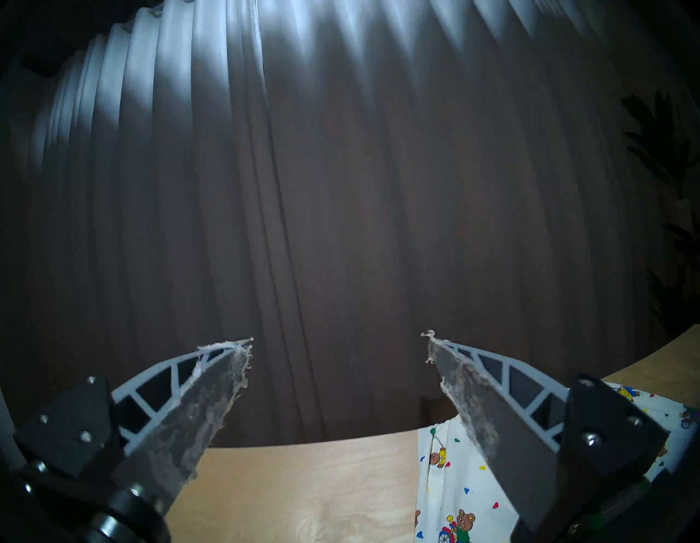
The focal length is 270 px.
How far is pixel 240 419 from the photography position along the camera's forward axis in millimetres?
1089

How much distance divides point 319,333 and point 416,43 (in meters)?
1.346

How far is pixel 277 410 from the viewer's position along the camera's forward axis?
1.082m

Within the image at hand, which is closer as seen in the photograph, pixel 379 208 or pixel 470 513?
pixel 470 513

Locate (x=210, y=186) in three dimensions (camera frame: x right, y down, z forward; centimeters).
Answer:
(-57.3, -35.6, 108.1)

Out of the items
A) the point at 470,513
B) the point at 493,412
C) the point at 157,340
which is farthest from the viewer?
the point at 157,340

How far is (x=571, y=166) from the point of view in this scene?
0.962 metres

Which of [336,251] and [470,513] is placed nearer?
[470,513]

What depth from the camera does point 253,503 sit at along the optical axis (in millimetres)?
319

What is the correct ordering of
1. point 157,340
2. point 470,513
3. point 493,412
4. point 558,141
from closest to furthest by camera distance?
point 493,412, point 470,513, point 558,141, point 157,340

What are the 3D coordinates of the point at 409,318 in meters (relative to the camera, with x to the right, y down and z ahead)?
(0.258, 0.195, 1.056)

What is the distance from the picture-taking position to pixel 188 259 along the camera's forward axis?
109.1 cm

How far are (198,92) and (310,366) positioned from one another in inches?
52.13

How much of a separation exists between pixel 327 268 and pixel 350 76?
2.717 feet

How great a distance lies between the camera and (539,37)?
0.964m

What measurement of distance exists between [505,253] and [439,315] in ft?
1.190

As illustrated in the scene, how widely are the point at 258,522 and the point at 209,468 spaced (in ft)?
0.575

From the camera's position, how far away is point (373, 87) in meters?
1.066

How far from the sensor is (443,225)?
1.047 m

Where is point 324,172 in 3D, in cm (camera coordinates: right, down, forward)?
(-8.5, -39.6, 106.6)

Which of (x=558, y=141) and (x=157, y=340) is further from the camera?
(x=157, y=340)

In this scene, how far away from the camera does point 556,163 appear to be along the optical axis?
3.178ft

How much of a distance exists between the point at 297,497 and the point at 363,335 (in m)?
0.753
